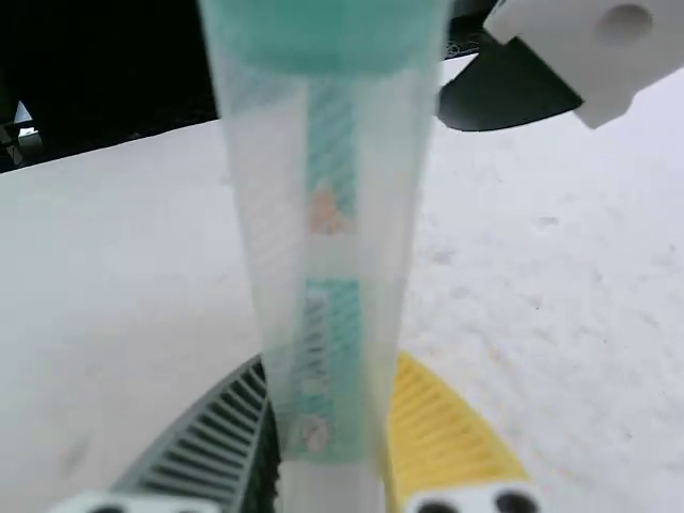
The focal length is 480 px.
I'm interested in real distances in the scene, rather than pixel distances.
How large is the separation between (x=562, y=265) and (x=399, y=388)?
20.8 cm

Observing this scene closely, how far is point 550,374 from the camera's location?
0.259m

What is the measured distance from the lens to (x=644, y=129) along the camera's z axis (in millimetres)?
431

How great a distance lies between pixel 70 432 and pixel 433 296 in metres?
0.214

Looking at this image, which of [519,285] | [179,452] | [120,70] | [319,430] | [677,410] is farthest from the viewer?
[120,70]

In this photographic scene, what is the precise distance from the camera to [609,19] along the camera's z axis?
103 mm

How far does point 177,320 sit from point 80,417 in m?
0.073

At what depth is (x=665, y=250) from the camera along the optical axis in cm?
32.1

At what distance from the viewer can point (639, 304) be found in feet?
0.950

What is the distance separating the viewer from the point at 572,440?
23.3cm

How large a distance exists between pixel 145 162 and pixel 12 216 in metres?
0.111

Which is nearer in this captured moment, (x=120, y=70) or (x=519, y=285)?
(x=519, y=285)

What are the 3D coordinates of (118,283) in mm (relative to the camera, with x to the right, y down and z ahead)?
(-150, 18, 324)

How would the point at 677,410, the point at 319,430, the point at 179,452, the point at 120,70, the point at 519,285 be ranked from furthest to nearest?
the point at 120,70 > the point at 519,285 > the point at 677,410 > the point at 319,430 > the point at 179,452

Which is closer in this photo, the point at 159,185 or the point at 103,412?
the point at 103,412

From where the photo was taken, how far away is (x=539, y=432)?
0.776ft

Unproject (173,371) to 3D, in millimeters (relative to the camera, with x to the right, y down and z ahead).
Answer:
(-95, 65, 272)

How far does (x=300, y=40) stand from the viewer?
0.325 ft

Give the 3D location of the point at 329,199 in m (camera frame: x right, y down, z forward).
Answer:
(-0.003, -0.014, 0.115)

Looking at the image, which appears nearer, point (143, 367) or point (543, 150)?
point (143, 367)

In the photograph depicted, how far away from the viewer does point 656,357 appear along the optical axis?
10.36 inches

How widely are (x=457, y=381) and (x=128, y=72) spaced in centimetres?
55.0

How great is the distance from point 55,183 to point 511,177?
0.380 m
